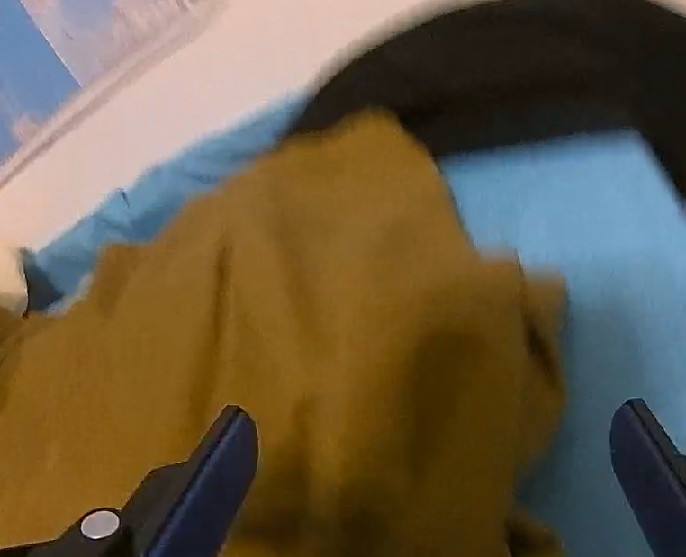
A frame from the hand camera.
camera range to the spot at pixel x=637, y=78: 11.2 inches
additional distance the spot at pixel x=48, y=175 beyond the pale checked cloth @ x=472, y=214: not in the image
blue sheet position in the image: x=618, y=270
